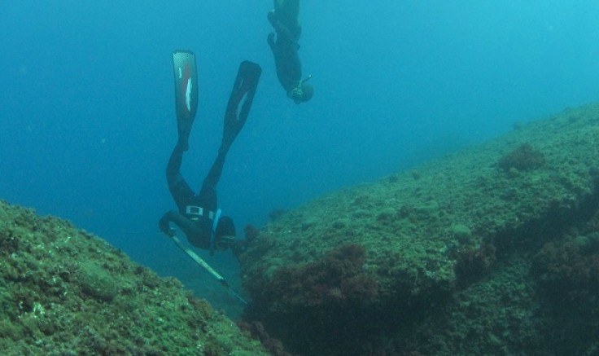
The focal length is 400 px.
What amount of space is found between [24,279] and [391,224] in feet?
17.8

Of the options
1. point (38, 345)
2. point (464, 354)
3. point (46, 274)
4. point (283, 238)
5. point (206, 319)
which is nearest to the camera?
point (38, 345)

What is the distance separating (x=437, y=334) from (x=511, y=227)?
1.95 metres

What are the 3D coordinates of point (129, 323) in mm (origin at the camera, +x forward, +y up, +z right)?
(3092, -1118, -1303)

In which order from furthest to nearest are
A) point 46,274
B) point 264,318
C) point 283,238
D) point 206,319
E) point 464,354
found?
point 283,238, point 264,318, point 464,354, point 206,319, point 46,274

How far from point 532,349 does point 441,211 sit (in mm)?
2362

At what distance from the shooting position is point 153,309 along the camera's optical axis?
11.5 ft

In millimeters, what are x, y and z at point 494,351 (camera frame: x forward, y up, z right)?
(5137, -2211, 2486)

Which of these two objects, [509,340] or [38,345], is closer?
[38,345]

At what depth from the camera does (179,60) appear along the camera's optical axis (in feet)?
33.8

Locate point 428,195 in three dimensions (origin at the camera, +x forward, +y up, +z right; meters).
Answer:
(7.89, -0.33, 2.53)

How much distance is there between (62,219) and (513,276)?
19.3 feet

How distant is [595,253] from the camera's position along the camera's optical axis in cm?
549

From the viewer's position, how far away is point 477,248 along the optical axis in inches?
226

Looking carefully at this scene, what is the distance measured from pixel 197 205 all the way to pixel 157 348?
22.4 ft

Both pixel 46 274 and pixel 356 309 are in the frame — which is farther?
pixel 356 309

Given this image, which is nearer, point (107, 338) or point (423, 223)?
point (107, 338)

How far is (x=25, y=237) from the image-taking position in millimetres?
3258

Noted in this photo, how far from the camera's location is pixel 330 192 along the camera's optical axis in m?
13.5

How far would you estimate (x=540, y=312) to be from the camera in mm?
5301

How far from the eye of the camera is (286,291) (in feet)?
19.5

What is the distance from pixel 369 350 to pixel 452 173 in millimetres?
5083

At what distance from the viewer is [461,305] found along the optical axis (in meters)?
5.50
